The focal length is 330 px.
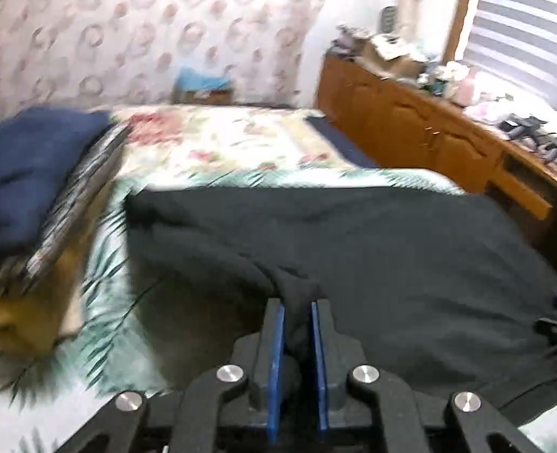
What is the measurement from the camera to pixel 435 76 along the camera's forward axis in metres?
1.678

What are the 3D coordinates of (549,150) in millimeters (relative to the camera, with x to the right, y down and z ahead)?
(1121, -316, 1013)

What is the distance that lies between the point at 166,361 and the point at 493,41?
2126mm

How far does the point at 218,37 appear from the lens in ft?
5.925

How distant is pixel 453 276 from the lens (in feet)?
0.958

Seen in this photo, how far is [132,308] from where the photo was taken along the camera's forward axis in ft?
0.748

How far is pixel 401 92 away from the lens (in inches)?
62.28

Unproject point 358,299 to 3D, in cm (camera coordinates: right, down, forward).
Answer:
(6.3, 5.8, 25.4)

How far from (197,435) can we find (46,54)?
2177 millimetres

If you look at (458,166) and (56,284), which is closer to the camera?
(56,284)

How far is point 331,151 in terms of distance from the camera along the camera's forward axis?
1234mm

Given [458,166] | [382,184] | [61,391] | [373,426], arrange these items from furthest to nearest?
[458,166]
[382,184]
[61,391]
[373,426]

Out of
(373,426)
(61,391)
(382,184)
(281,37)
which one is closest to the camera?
(373,426)

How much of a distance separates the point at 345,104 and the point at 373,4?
891 mm

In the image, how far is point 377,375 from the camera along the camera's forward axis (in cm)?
7.4

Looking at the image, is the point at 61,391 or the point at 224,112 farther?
the point at 224,112

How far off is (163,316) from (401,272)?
207 mm

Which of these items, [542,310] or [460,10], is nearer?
[542,310]

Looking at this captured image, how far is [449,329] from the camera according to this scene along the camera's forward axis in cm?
24.0

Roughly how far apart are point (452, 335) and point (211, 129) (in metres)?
1.165

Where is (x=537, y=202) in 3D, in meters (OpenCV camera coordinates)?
(1.004, -0.092, 0.998)

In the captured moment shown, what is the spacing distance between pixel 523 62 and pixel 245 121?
1.531 m

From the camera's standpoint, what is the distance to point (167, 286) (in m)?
0.240
